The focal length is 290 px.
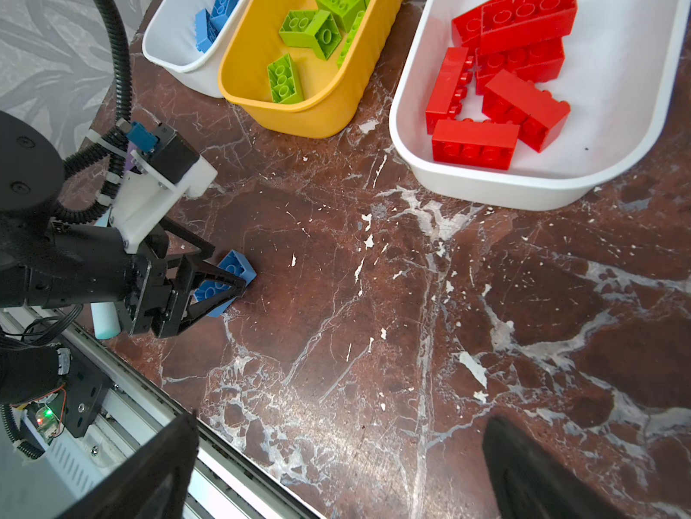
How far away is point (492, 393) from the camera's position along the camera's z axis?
22.2 cm

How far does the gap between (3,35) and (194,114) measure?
372mm

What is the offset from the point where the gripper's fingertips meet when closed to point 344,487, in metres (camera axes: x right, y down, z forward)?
(0.003, 0.124, 0.144)

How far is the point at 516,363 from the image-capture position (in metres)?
0.222

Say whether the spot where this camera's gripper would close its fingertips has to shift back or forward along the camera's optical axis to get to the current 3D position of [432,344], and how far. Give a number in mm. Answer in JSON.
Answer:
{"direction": "forward", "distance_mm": 150}

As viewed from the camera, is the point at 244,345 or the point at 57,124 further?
the point at 57,124

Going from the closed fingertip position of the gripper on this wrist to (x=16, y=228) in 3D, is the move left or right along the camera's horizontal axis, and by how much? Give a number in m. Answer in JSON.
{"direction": "left", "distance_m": 0.163}

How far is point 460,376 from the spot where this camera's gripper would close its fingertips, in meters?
0.170

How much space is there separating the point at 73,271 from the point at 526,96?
0.353 metres

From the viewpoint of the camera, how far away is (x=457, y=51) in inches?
10.41

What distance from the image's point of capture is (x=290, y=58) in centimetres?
34.9

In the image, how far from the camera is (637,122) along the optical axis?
190mm

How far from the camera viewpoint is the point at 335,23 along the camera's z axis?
0.341 meters

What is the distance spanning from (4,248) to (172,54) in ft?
1.351

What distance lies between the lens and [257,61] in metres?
0.359

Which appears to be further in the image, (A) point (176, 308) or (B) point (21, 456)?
(B) point (21, 456)

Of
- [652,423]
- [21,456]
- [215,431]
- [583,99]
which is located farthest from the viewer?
[21,456]

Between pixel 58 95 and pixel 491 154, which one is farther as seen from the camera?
pixel 58 95

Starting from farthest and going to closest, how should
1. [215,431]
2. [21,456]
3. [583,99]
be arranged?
[21,456] → [215,431] → [583,99]

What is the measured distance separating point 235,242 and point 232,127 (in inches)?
6.24

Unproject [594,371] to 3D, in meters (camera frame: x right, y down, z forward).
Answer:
(0.171, 0.072, 0.206)

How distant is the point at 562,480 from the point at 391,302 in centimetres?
19.9

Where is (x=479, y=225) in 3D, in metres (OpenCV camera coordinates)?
(0.114, -0.027, 0.255)

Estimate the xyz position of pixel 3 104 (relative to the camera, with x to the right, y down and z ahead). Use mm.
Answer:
(-589, -249, 484)

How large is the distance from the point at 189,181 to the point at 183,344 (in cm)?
19.2

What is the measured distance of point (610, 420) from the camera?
0.197 meters

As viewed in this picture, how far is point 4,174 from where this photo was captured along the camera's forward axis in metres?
0.134
